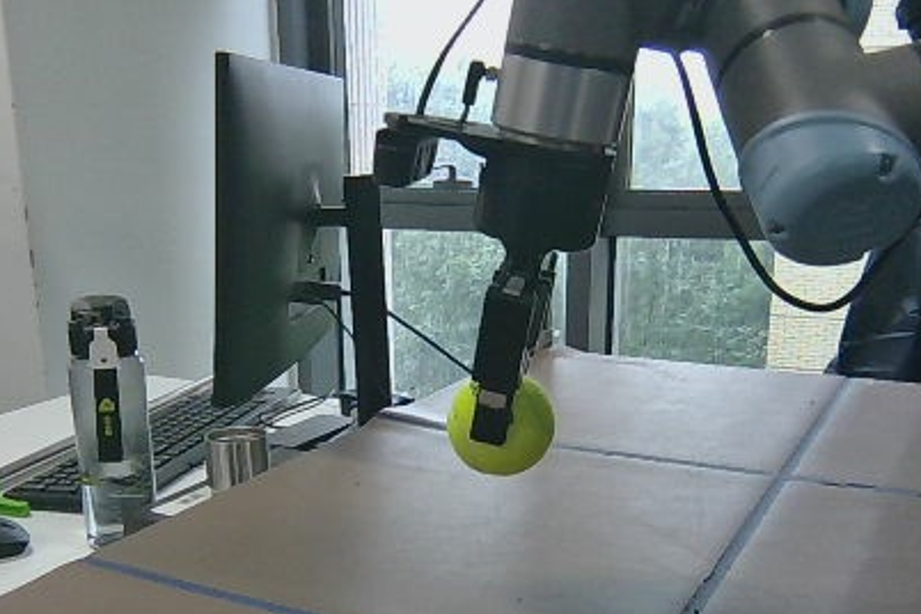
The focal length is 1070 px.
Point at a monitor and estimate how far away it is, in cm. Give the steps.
Location: (278, 113)
Endpoints: (278, 377), (281, 65)
Apparent span = sqrt((281 - 278)^2 + (377 - 65)^2) = 312 px
True span: about 31.1 cm
Depth = focal length * true span / apparent span = 1070 * 31.1 / 312 = 106.7 cm
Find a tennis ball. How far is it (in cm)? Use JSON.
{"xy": [532, 418], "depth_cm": 63.7}
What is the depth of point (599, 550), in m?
0.74
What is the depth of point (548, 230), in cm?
56.1
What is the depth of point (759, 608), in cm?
65.3
